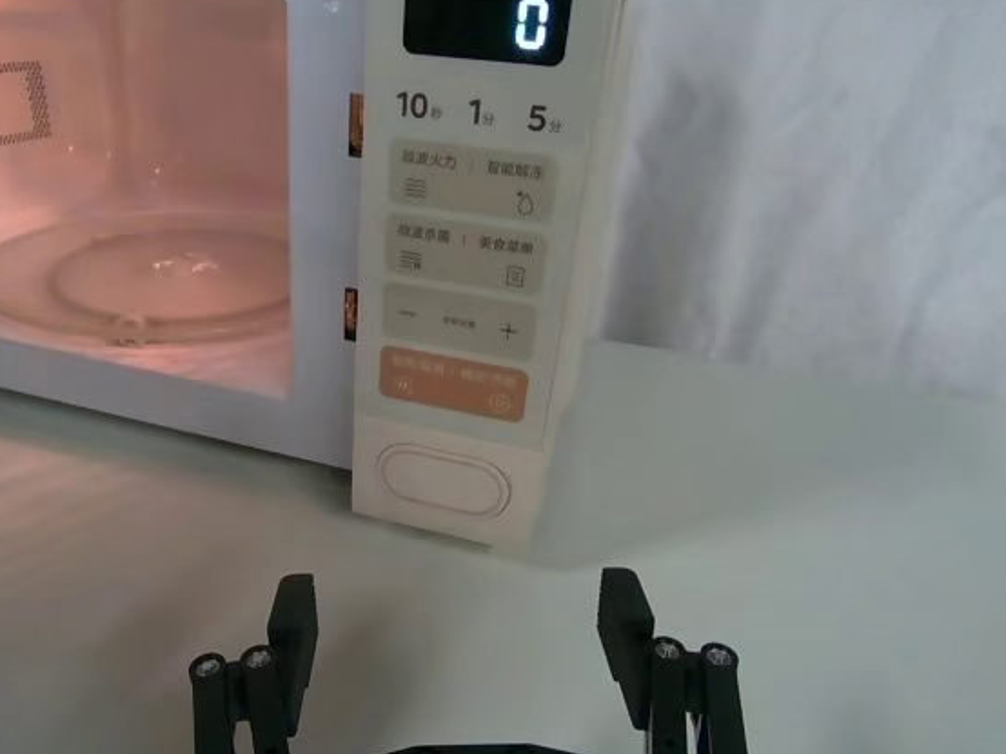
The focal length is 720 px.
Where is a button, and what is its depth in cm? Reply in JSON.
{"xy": [442, 480], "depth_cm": 30.2}
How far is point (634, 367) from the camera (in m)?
0.506
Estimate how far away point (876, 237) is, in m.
0.549
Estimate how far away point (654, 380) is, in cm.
49.1
